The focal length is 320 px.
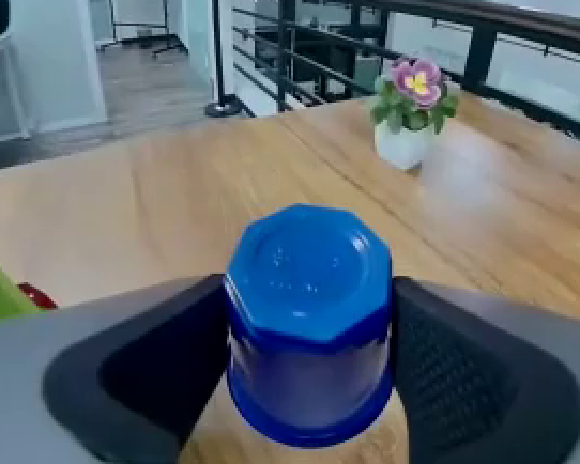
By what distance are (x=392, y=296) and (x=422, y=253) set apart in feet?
0.816

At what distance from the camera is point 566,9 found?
107.86 inches

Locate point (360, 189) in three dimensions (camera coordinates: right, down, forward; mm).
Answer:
(86, -50, 392)

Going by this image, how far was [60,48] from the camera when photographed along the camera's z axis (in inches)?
65.76

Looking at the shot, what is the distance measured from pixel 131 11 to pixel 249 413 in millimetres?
4788

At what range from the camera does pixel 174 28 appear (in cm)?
354.1

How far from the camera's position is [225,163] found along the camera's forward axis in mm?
432

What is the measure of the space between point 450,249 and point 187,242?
265mm

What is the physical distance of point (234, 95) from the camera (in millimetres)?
2371

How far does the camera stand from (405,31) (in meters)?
4.909

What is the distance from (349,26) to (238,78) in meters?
3.579

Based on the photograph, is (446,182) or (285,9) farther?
(285,9)

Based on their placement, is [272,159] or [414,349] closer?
[414,349]

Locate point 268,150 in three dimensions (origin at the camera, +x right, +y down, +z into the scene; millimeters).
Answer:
(-32, -115, 458)

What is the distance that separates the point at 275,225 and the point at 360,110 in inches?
20.76

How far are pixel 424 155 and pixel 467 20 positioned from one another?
0.579 m

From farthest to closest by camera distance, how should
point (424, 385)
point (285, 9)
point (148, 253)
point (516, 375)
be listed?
point (285, 9) > point (148, 253) > point (424, 385) > point (516, 375)

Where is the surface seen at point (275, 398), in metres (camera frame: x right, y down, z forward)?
(-0.005, 0.051, 0.100)

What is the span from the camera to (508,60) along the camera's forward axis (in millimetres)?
4005

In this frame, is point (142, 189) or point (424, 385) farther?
point (142, 189)

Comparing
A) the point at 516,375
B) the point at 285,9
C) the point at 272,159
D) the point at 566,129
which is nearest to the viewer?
the point at 516,375

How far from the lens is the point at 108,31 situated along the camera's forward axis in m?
3.564

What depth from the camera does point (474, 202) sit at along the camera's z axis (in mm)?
368
